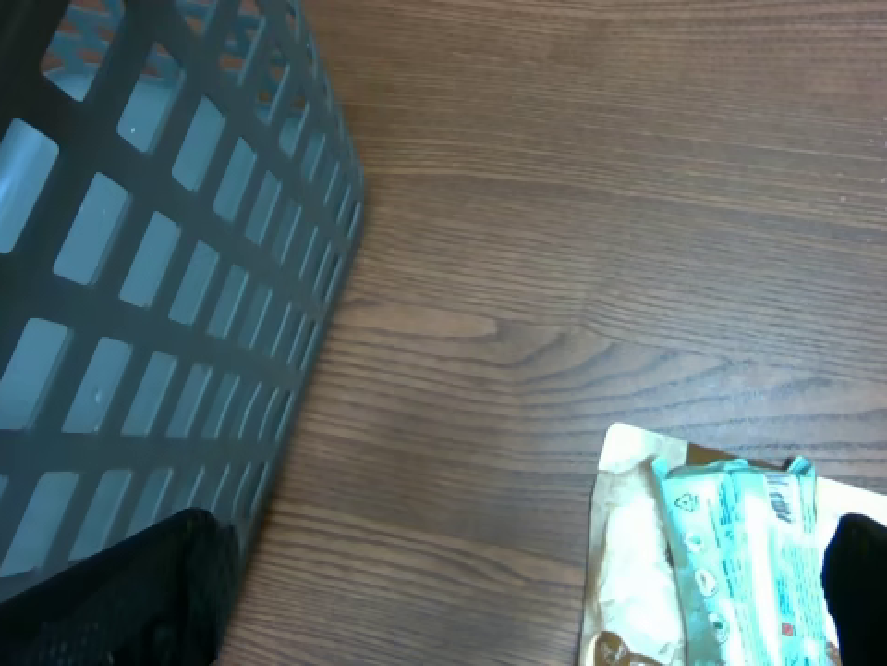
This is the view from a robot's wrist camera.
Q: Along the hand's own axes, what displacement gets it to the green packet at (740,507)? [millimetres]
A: Go 108 millimetres right, 127 millimetres down and 149 millimetres forward.
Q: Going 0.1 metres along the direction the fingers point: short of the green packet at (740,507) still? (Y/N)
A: Y
